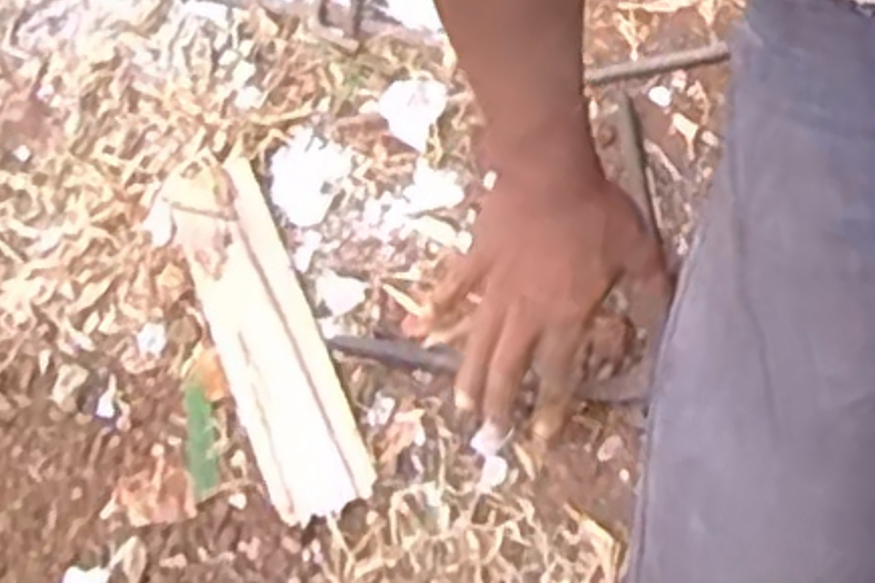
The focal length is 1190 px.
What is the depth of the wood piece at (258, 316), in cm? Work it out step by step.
Edges: (197, 165), (334, 516)
Physical size ≈ 23.5 cm
Apparent size = √((334 − 197)² + (516 − 165)²) = 377 px
Depth = focal length × physical size ÷ apparent size = 1190 × 23.5 ÷ 377 = 74.2 cm
